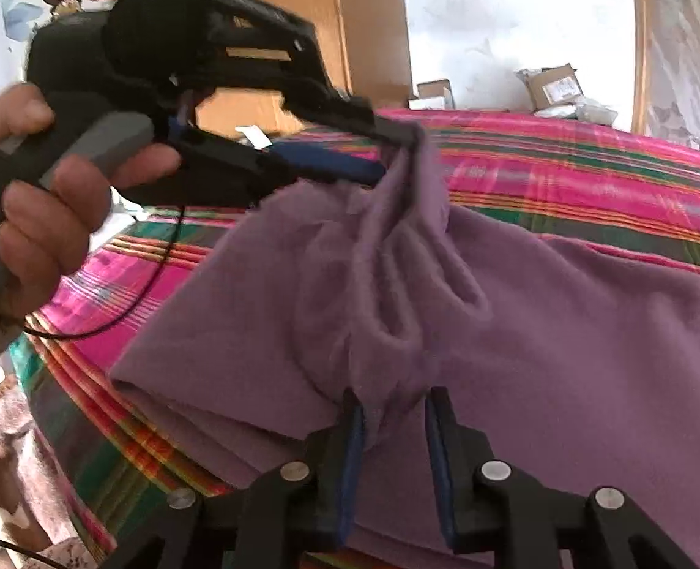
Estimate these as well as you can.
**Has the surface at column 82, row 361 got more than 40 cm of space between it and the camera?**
no

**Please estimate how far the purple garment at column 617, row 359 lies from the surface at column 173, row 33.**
22.9 cm

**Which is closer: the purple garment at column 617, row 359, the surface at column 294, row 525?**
the surface at column 294, row 525

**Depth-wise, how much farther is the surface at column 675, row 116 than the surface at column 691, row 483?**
104.4 cm

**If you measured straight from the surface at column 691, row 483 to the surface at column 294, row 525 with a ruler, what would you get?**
13.8 cm

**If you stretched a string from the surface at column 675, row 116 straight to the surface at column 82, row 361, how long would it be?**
210.2 cm

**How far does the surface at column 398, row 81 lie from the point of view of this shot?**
137.6 cm

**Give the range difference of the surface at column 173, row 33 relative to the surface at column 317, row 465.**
2.8 cm

